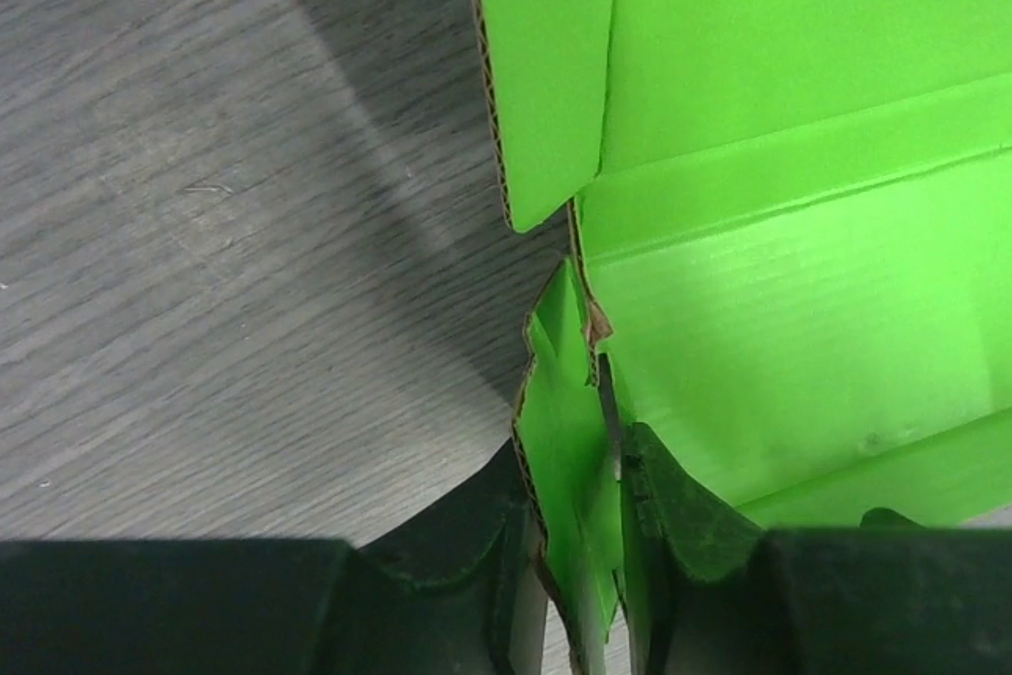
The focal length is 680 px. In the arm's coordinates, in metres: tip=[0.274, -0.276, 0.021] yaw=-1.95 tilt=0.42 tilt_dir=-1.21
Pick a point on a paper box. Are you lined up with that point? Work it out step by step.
Paper box: pixel (898, 333)
Going straight down, the gripper lands at: (578, 413)
Offset right in the picture ≈ 0.081 m
Offset up in the picture ≈ 0.008 m
Picture right, in the arm's axes = (cos(yaw), sin(yaw)) = (cos(-1.95), sin(-1.95)) = (-0.370, -0.929)
Picture up, in the arm's axes = (-sin(yaw), cos(yaw)) = (0.929, -0.370)
Move = offset right * picture right + offset up * picture up = 0.081 * (-0.370, -0.929) + 0.008 * (0.929, -0.370) = (-0.023, -0.078) m
Target = tip + move = (0.274, -0.276) + (-0.023, -0.078) = (0.251, -0.354) m
Distance to move = sqrt((-0.023)^2 + (-0.078)^2) = 0.081 m
Lined up (within 0.02 m)? 0.081 >= 0.02, so no
